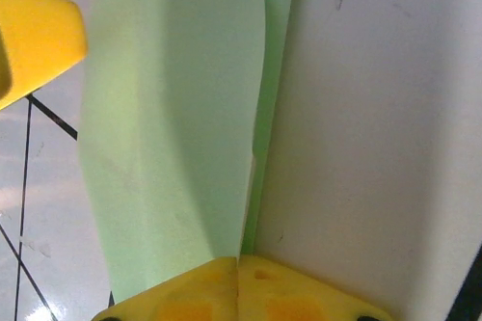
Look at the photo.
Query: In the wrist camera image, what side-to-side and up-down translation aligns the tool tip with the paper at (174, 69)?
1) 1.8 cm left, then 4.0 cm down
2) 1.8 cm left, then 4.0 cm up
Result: 2
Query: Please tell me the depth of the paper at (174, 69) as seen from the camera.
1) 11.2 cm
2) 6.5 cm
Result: 1
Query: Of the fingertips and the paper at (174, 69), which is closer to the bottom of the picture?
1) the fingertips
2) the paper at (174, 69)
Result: 1
